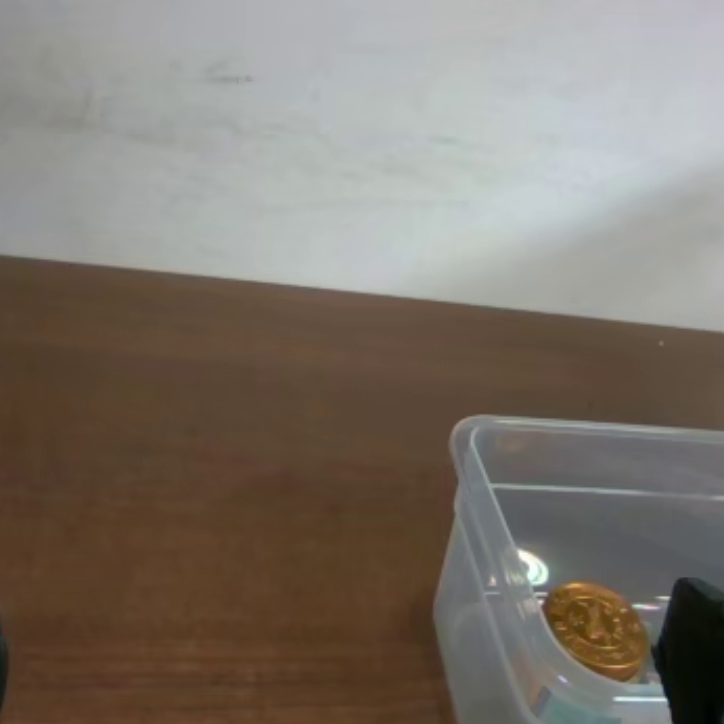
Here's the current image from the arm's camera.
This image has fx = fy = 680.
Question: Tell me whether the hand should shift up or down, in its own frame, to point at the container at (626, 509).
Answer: down

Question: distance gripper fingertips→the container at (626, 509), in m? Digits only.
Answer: 0.246

